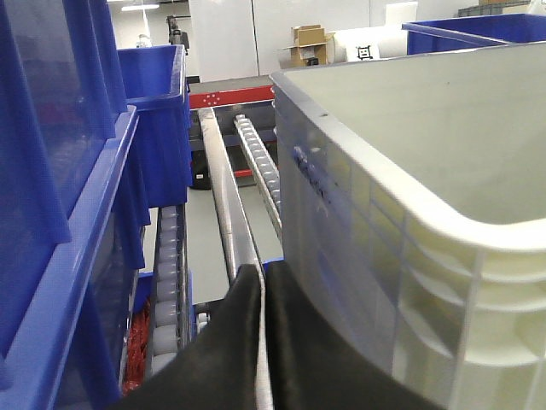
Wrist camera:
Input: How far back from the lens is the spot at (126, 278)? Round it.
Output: Roughly 40 cm.
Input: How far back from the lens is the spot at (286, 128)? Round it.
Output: Roughly 32 cm.
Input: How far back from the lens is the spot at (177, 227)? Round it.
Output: Roughly 59 cm.
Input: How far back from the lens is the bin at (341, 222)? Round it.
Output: Roughly 23 cm.
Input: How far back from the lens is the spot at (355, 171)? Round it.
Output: Roughly 19 cm.
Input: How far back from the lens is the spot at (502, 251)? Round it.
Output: Roughly 13 cm.
